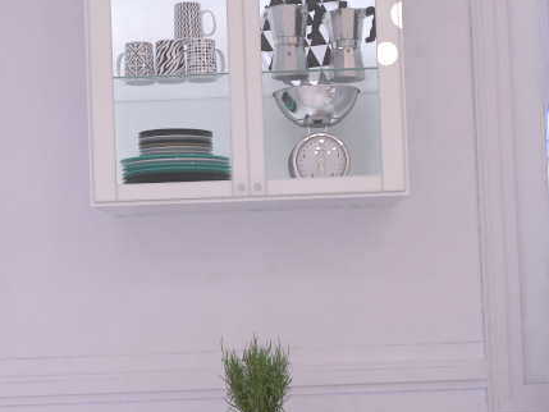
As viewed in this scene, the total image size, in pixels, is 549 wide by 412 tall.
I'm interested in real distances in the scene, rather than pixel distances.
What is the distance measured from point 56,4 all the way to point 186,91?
25.9 inches

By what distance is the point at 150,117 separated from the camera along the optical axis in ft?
9.64

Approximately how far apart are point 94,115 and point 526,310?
138 cm

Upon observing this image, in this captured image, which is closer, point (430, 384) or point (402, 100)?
point (402, 100)

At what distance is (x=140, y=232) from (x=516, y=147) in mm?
1136

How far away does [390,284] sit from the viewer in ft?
10.8

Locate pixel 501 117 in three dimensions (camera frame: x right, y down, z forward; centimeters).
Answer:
(66, -26, 333)

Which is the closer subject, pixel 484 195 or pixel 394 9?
pixel 394 9

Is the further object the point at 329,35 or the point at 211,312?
the point at 211,312

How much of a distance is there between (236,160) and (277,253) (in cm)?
47

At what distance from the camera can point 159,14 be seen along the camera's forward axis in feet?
9.69

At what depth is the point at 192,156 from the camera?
115 inches

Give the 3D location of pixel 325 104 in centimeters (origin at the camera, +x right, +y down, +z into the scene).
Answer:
(13, -26, 293)

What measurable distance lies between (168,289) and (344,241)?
53 cm

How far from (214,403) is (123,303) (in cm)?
39

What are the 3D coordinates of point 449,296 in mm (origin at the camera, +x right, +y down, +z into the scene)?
(511, 263, 3294)

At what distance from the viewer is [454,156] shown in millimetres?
3322

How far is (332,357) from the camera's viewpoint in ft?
10.8

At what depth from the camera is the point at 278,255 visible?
331 centimetres

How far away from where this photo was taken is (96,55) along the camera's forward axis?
116 inches

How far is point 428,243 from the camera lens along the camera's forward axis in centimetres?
331
